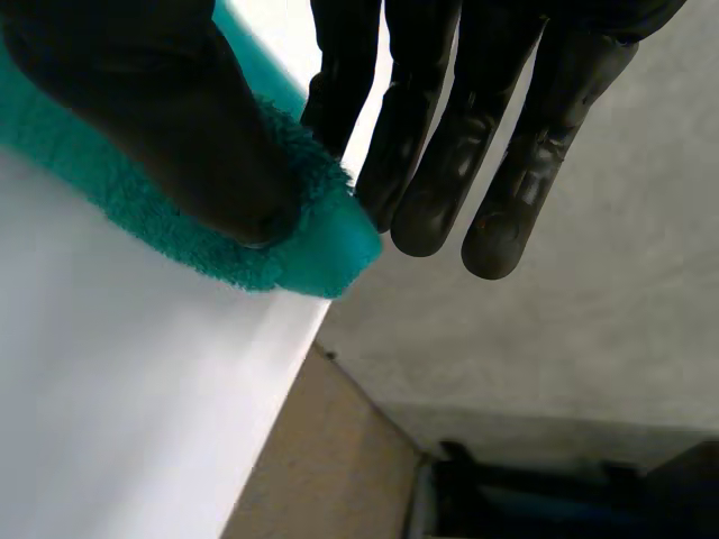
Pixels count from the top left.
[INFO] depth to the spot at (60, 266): 15.5 cm.
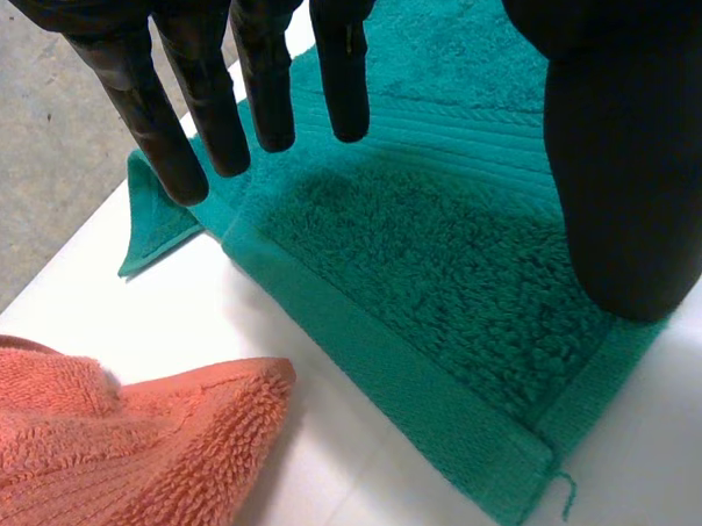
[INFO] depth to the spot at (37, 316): 38.1 cm.
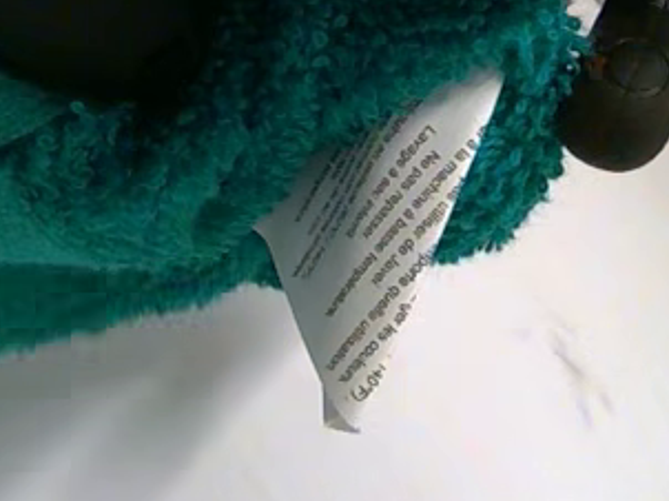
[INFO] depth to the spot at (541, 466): 29.9 cm.
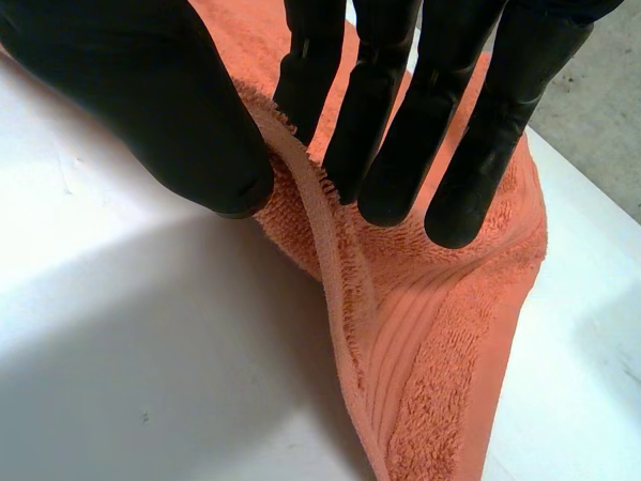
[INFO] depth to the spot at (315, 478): 13.5 cm.
